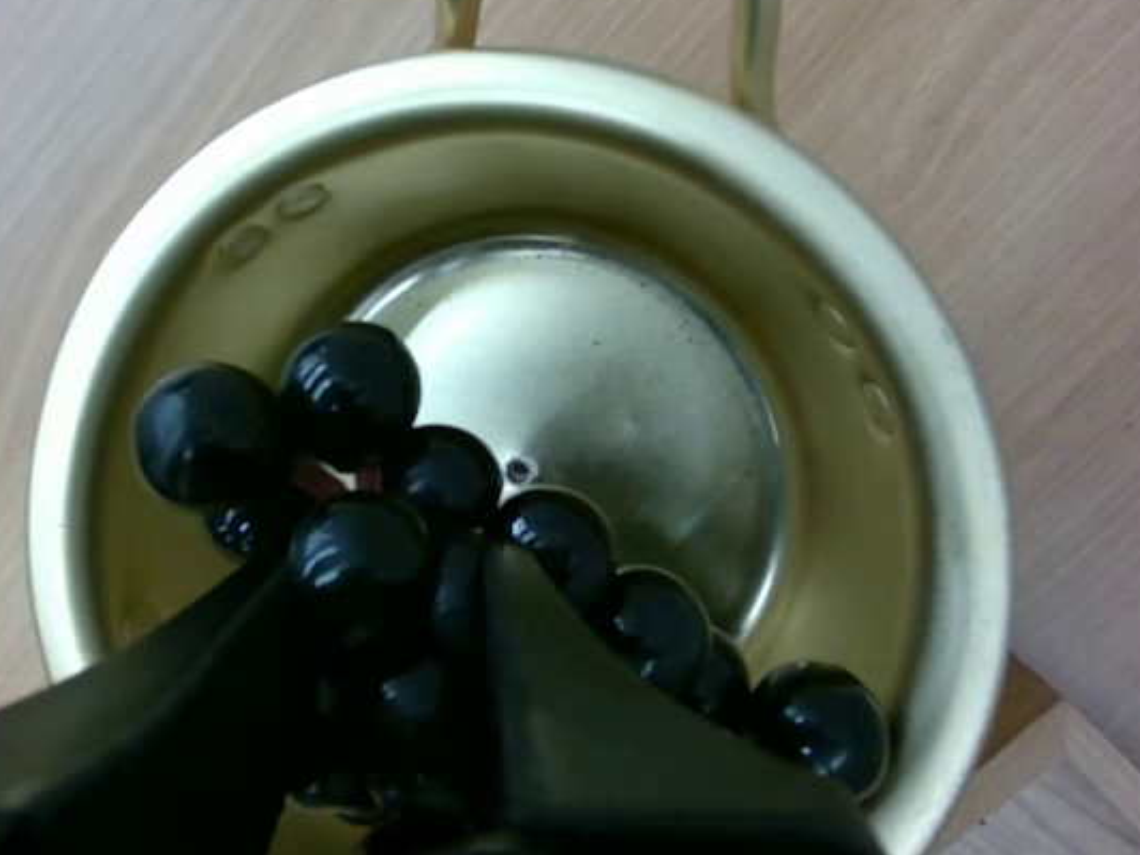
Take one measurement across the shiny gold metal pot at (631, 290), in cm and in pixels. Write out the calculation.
Real span ≈ 13.7 cm
Edge pixels: (140, 214), (978, 392)
Span in the image = sqrt((978 - 140)^2 + (392 - 214)^2) = 857 px
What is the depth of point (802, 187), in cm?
12.1
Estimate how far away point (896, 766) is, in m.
0.123
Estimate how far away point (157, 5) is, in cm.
22.4
